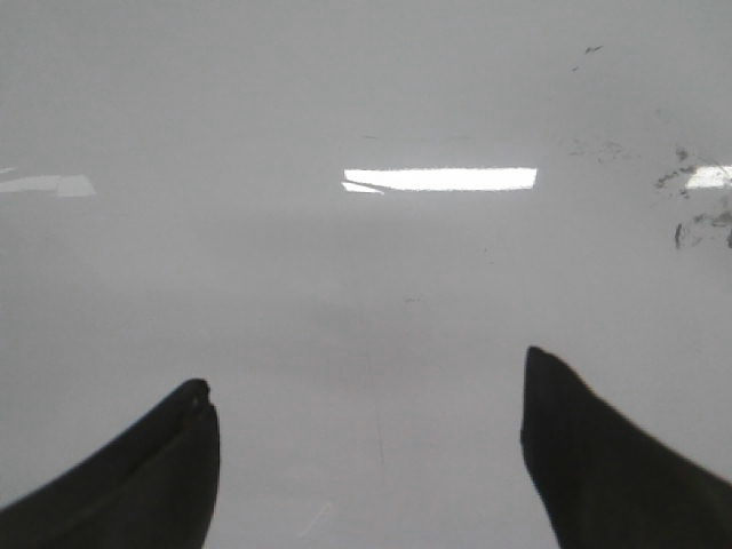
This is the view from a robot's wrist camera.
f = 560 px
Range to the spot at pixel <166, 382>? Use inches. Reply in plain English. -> In camera coordinates, the spot at pixel <166, 382> has a depth of 14.2 in.
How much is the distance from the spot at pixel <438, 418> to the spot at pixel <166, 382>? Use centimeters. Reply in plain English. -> The distance from the spot at pixel <438, 418> to the spot at pixel <166, 382> is 17.4 cm.
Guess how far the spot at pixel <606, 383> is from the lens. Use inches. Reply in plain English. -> Measured from the camera, the spot at pixel <606, 383> is 13.6 in away.
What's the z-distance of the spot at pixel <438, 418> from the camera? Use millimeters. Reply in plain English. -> From the viewpoint of this photo, the spot at pixel <438, 418> is 353 mm away.
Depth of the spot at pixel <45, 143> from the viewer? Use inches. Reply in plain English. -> From the viewpoint of this photo, the spot at pixel <45, 143> is 13.7 in away.
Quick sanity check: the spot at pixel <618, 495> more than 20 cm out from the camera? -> No.
